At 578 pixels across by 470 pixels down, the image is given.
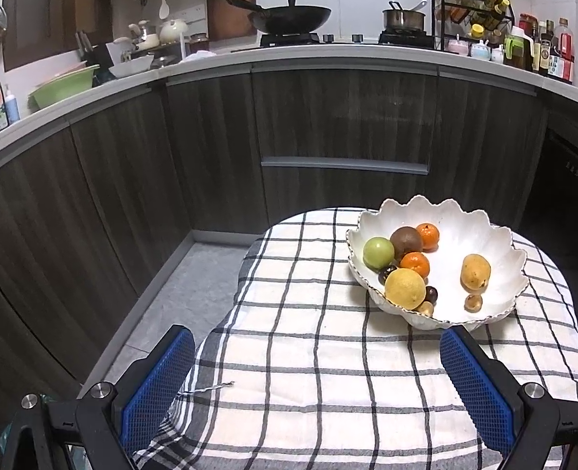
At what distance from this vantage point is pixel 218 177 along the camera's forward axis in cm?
114.0

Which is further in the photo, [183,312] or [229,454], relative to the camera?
[183,312]

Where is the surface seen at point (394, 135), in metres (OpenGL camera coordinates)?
(0.333, 0.325, -0.885)

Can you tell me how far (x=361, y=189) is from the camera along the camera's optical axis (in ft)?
3.366

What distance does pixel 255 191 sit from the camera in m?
1.139

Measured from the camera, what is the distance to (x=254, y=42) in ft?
4.166

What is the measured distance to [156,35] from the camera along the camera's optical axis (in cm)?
122.2

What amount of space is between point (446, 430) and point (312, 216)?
0.464 m

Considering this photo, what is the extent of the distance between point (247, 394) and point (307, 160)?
2.758 ft

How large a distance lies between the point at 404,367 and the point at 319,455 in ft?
0.487

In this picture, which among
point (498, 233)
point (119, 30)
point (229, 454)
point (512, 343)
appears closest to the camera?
point (229, 454)

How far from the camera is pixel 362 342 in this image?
1.177 feet

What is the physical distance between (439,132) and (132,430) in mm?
1008

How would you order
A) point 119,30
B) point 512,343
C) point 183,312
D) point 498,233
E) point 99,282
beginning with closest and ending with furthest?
1. point 512,343
2. point 498,233
3. point 99,282
4. point 183,312
5. point 119,30

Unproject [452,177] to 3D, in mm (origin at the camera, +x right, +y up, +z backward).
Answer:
(557, 202, -905)

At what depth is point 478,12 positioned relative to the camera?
806 mm

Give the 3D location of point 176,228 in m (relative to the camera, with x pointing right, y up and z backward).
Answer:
(-0.483, 0.029, -1.219)

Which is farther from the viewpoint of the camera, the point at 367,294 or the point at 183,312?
the point at 183,312

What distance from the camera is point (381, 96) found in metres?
0.822

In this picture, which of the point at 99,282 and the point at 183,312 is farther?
the point at 183,312

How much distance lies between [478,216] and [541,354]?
0.264 metres

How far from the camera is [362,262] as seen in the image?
1.439 ft

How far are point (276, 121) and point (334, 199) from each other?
34.7cm
